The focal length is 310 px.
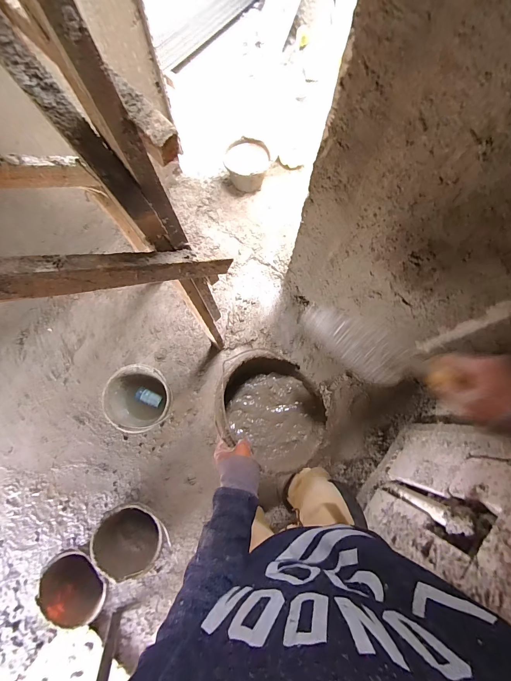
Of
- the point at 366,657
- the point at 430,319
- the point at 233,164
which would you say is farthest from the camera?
the point at 233,164

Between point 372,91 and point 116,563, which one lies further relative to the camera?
point 116,563

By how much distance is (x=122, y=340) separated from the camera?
4.620 feet

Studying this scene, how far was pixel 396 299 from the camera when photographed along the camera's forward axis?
3.411ft

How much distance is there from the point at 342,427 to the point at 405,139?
3.388 ft

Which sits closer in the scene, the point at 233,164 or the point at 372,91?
the point at 372,91

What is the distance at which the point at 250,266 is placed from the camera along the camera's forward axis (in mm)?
1504

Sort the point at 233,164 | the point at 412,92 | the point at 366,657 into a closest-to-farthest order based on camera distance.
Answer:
the point at 366,657 → the point at 412,92 → the point at 233,164

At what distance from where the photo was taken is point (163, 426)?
1299 mm

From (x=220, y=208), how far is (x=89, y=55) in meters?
1.299

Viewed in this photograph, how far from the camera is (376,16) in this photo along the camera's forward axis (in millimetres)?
496

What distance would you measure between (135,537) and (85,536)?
0.232 m

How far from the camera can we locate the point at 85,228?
1308 mm

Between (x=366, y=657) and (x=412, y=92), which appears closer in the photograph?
(x=366, y=657)

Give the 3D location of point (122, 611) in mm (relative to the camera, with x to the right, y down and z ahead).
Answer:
(-472, 963, 1096)

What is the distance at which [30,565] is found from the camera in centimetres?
112.8

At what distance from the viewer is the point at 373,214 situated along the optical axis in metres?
0.814

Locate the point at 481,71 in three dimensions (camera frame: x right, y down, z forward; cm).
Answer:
(33.7, -40.1, 46.1)

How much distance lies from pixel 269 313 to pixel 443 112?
3.252ft

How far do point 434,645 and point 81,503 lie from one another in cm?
134.0

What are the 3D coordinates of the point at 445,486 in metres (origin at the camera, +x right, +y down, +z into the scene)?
(0.538, 0.414, 0.875)

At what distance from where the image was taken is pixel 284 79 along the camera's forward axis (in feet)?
5.619

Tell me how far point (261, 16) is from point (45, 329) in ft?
6.791
